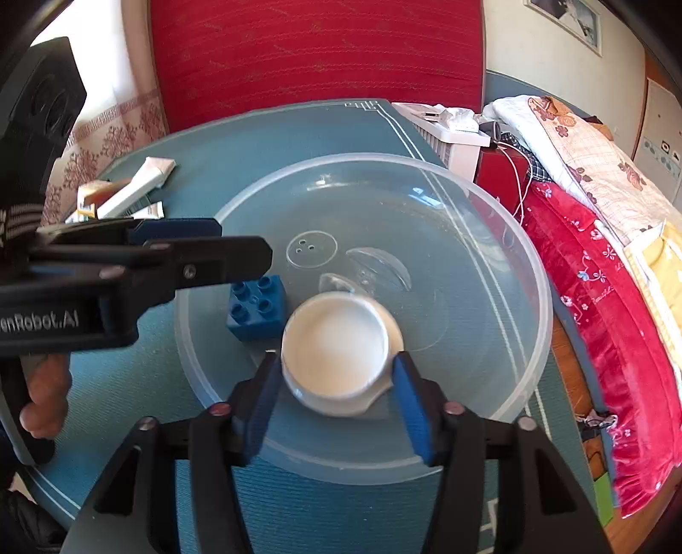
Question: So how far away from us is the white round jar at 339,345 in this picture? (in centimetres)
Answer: 11.6 centimetres, roughly.

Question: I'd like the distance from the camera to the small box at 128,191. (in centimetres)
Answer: Approximately 23.6 centimetres.

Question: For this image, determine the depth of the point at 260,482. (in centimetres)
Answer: Estimated at 9.7 centimetres.

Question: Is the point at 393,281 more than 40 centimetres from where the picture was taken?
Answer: no

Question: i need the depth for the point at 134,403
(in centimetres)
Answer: Close to 12.6 centimetres.

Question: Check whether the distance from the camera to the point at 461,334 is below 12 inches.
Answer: yes

